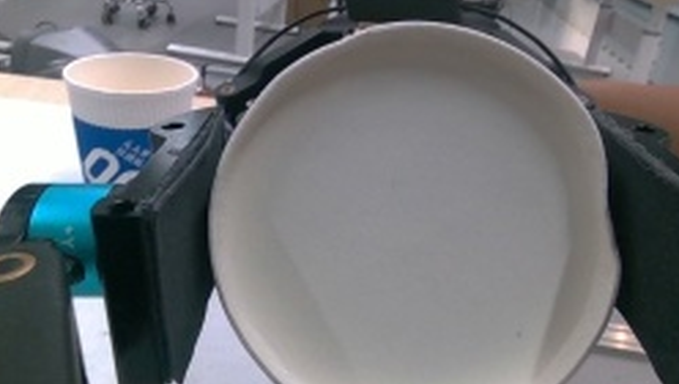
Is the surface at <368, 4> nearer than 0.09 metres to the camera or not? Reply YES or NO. NO
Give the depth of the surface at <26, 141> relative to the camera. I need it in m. 0.464 metres
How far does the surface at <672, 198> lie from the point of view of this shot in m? 0.078 metres
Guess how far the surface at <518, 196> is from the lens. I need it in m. 0.094 metres
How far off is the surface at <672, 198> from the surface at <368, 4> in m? 0.149 metres
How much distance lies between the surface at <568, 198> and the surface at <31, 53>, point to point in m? 2.190 metres
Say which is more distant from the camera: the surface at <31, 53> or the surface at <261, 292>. the surface at <31, 53>
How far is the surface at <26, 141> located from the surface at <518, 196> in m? 0.462 metres
